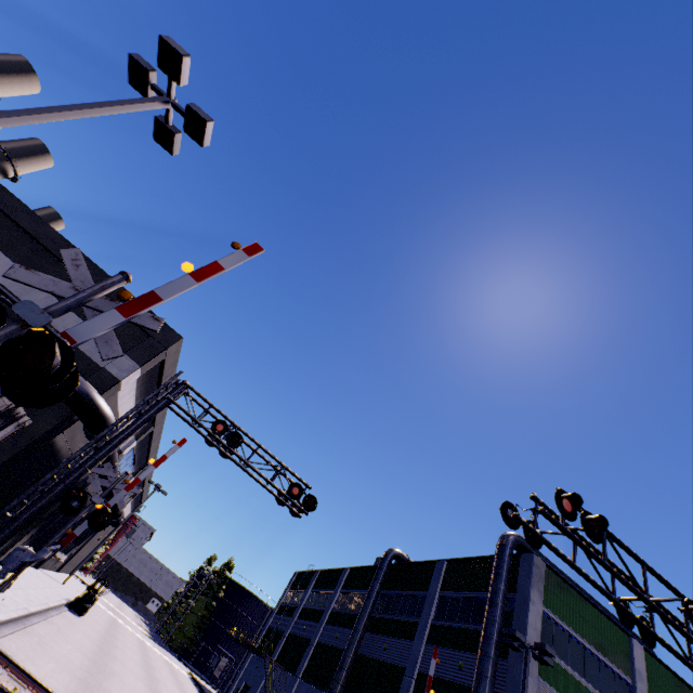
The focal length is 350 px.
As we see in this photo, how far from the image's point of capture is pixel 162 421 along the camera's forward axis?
26078 millimetres

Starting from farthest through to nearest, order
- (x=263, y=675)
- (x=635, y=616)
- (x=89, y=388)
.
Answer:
(x=263, y=675) → (x=89, y=388) → (x=635, y=616)

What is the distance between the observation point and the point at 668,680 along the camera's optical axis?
824 inches

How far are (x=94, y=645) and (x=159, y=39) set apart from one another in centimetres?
2829

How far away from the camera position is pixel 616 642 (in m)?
20.6

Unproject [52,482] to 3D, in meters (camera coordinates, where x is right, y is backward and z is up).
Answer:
(-10.21, -12.03, -4.72)

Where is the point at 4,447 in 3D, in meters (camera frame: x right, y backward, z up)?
(-12.17, -12.34, -3.61)

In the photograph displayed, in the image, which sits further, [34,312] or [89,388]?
[89,388]

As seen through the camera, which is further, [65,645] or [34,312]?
[65,645]

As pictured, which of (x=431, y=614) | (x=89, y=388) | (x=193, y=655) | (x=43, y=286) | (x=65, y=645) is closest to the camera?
(x=43, y=286)

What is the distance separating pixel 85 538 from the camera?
114 ft

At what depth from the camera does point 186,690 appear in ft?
98.0

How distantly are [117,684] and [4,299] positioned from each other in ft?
67.5

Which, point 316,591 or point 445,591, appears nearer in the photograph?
point 445,591

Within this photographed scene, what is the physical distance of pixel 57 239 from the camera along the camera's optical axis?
17.1m

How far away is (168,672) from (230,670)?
107 feet

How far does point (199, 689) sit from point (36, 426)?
1606 inches

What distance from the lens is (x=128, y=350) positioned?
53.2 ft

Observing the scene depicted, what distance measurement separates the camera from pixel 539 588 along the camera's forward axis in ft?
64.7

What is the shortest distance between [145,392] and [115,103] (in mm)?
15676

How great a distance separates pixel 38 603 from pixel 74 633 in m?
3.20

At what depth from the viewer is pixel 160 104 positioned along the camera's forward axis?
27.1 feet

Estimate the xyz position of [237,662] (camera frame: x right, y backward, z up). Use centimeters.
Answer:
(-1768, -5628, -5127)
